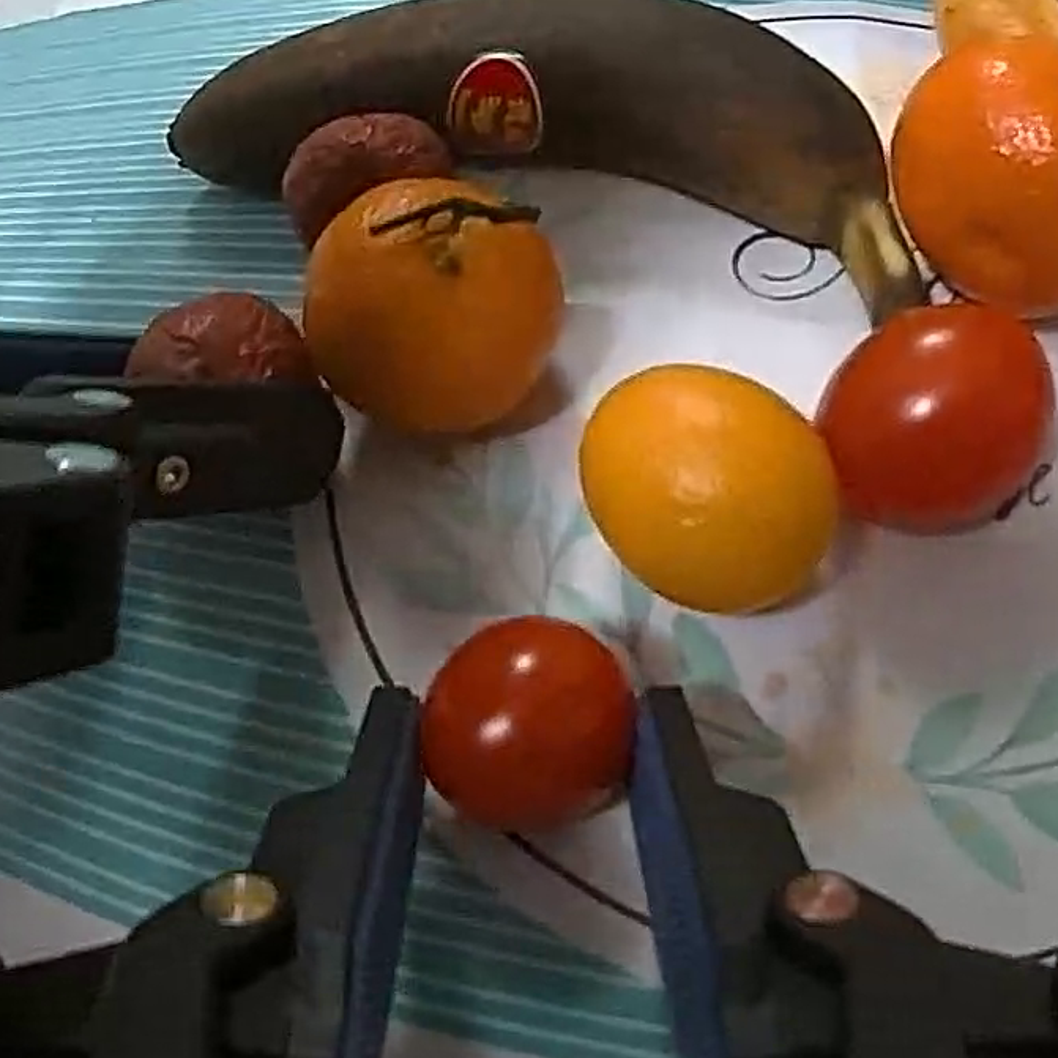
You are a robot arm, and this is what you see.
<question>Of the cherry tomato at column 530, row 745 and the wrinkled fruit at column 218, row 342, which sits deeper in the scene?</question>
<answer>wrinkled fruit</answer>
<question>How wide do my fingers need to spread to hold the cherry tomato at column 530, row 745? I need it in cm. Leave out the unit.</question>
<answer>2.6</answer>
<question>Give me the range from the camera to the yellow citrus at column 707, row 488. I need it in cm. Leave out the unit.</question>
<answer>11.7</answer>
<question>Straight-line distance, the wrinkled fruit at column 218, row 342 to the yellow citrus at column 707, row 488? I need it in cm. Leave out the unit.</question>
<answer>7.5</answer>
